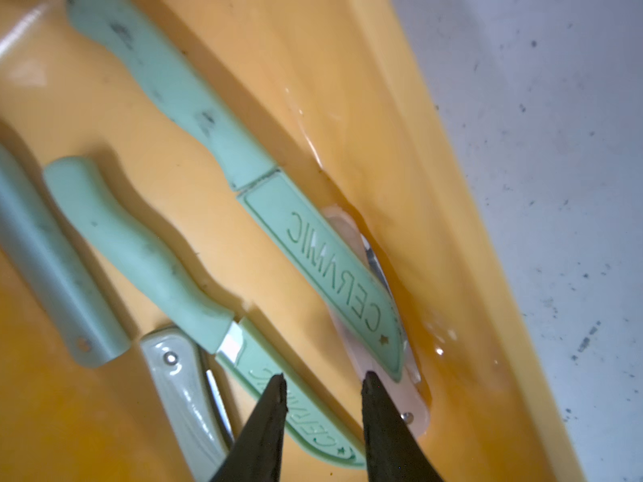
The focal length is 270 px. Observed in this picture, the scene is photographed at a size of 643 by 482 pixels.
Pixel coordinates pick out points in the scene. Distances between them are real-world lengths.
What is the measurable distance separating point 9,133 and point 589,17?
0.22 meters

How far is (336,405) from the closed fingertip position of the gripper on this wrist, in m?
0.04

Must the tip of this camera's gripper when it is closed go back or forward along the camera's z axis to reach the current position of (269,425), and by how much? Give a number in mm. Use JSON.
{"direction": "back", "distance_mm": 24}

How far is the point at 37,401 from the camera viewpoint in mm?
101

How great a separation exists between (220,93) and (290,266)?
6.8 centimetres

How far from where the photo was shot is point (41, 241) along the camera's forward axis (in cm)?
9.8

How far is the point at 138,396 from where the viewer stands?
4.73 inches

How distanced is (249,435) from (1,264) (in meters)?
0.12

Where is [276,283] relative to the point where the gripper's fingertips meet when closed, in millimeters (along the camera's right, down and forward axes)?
(-19, -33, 18)

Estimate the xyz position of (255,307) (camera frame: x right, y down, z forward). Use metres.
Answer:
(-0.028, 0.026, 0.116)

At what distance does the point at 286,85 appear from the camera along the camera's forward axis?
3.93 inches

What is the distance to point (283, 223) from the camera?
0.09 m

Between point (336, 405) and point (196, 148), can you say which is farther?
point (336, 405)

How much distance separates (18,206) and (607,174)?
224 mm

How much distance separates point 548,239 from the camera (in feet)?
0.38

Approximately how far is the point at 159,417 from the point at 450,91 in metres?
0.18

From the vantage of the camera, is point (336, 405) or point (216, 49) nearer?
point (216, 49)

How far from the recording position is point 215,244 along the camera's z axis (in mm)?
111

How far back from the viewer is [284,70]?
0.323ft

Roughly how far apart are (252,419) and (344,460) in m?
0.08

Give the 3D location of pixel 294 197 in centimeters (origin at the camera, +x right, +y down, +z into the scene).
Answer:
(-0.9, -1.4, 9.4)

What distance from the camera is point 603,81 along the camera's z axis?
0.10 metres

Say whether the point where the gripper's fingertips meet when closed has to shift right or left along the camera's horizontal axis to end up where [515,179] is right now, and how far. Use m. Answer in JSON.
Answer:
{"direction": "right", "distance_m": 0.079}

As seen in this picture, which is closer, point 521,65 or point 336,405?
point 521,65

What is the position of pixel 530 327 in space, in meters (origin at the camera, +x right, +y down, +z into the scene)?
(0.093, 0.036, 0.121)
